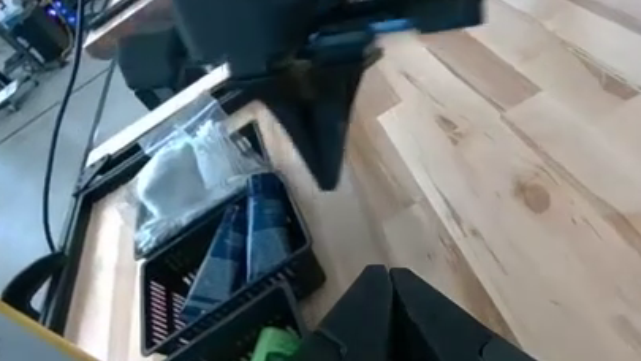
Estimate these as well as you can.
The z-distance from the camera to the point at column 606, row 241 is 0.310 m.
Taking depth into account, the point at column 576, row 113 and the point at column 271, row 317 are 0.282 m apart.
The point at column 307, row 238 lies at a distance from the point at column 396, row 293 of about 0.290 m.
